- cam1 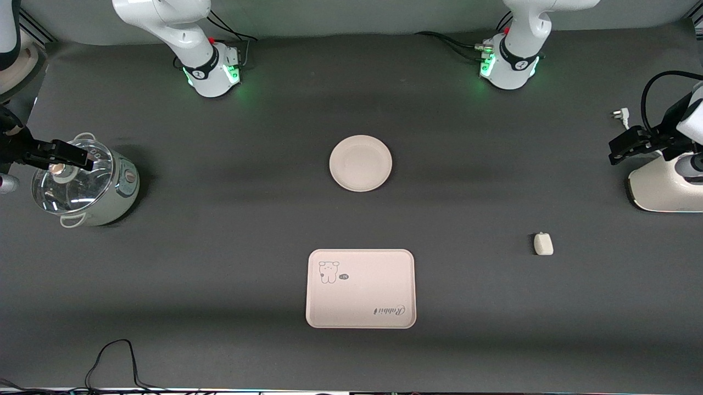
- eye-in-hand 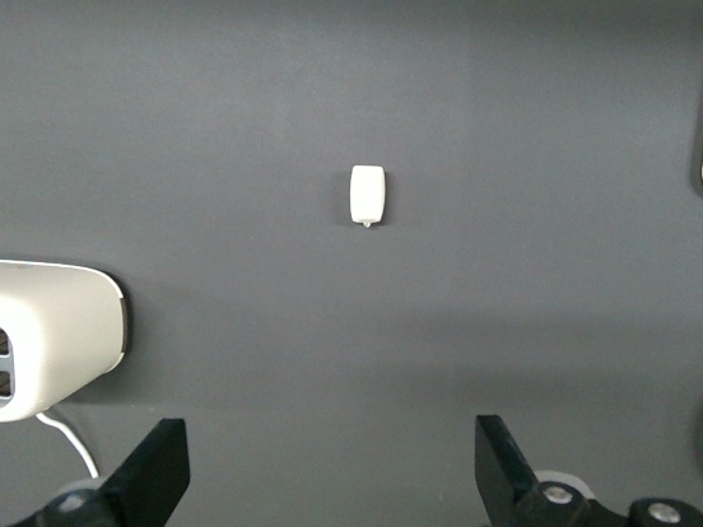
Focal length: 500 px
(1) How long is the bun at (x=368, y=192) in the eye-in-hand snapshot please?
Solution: 68 millimeters
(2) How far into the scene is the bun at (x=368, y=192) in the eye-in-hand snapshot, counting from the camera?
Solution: 544 millimeters
